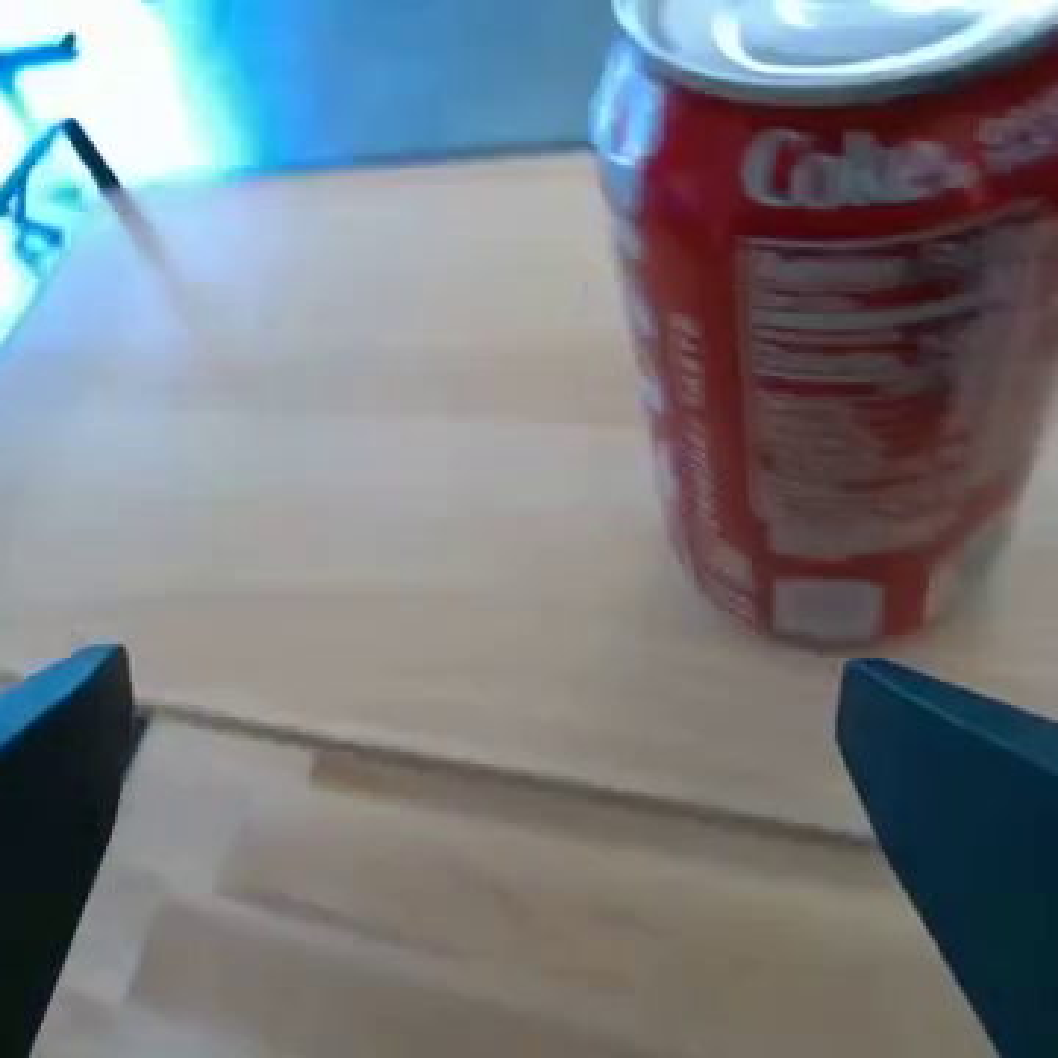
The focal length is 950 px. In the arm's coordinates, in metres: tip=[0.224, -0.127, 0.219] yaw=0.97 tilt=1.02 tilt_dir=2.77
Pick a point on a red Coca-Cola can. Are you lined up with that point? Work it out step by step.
Red Coca-Cola can: pixel (865, 151)
Going straight down, the gripper lands at: (718, 1006)
Offset right in the picture ≈ 0.049 m
Offset up in the picture ≈ 0.041 m
Picture right, in the arm's axes = (cos(yaw), sin(yaw)) = (cos(0.97), sin(0.97)) = (0.565, 0.825)
Picture up, in the arm's axes = (-sin(yaw), cos(yaw)) = (-0.825, 0.565)
Move = offset right × picture right + offset up × picture up = 0.049 × (0.565, 0.825) + 0.041 × (-0.825, 0.565) = (-0.006, 0.064) m
Goal = tip + move = (0.224, -0.127) + (-0.006, 0.064) = (0.218, -0.063) m
Length of the move = √((-0.006)² + 0.064²) = 0.064 m
Lined up (within 0.02 m)? 0.064 ≥ 0.02, so no
